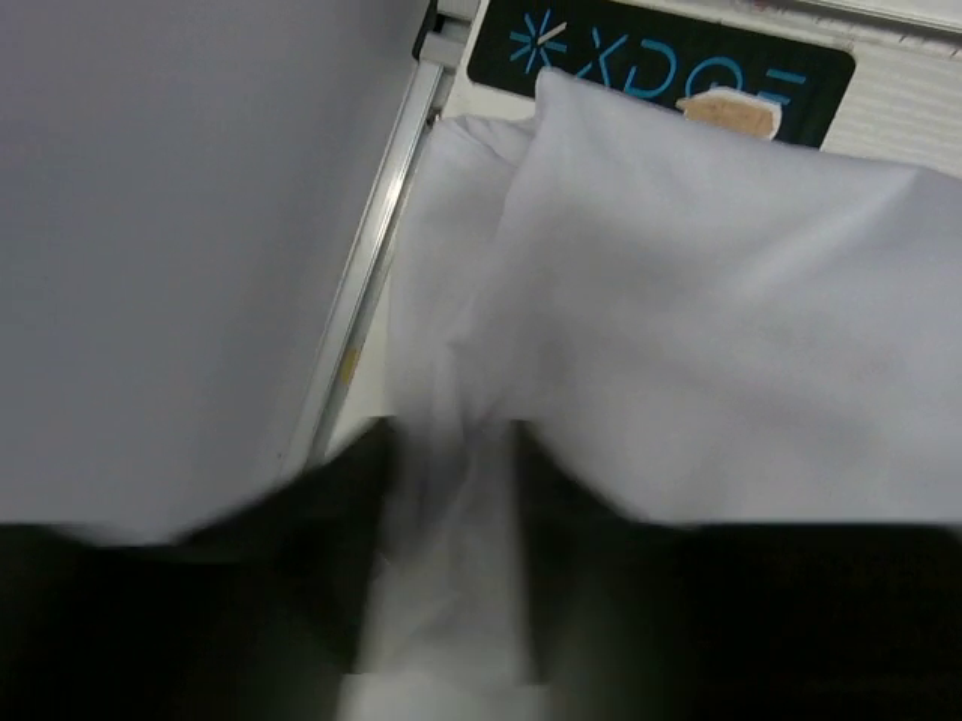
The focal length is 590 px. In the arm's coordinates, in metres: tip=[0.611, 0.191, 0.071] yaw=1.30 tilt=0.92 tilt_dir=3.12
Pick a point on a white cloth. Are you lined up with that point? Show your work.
White cloth: at (716, 314)
Going straight down, the gripper lands at: (462, 427)
Gap right in the image ≈ 0.065 m
Gap up in the image ≈ 0.031 m
Image right, in the arm's axes = (cos(yaw), sin(yaw)) = (cos(1.30), sin(1.30)) = (0.267, 0.964)
Image up, in the arm's axes = (-sin(yaw), cos(yaw)) = (-0.964, 0.267)
Move = gap right · image right + gap up · image up = 0.065 · (0.267, 0.964) + 0.031 · (-0.964, 0.267) = (-0.013, 0.071) m
New position = tip + move = (0.611, 0.191) + (-0.013, 0.071) = (0.598, 0.262) m
Length of the move = √((-0.013)² + 0.071²) = 0.072 m
Lined up (within 0.02 m)? 0.072 ≥ 0.02, so no
